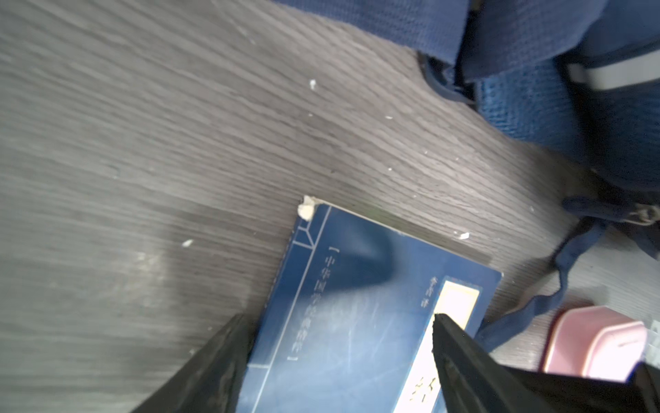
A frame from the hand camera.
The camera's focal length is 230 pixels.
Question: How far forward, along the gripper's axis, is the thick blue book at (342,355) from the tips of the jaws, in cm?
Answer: 0.6

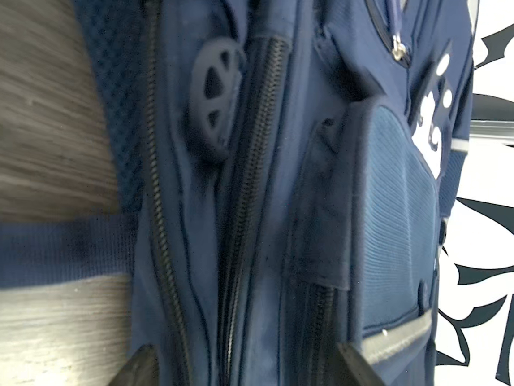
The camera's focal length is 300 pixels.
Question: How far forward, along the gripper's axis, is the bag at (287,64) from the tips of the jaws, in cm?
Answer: 4.7

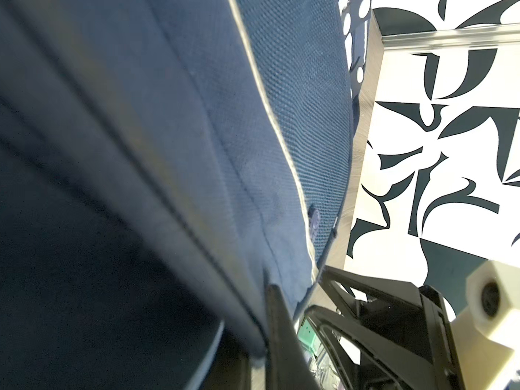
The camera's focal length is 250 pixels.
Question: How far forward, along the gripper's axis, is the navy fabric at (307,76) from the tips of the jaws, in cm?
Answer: 5.4

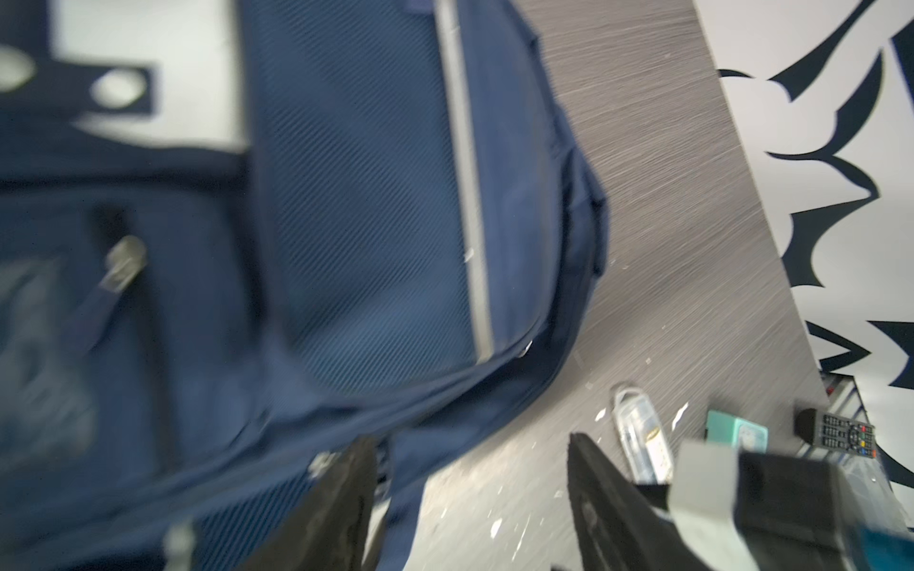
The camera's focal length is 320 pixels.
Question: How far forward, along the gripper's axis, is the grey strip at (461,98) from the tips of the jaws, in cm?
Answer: 15.6

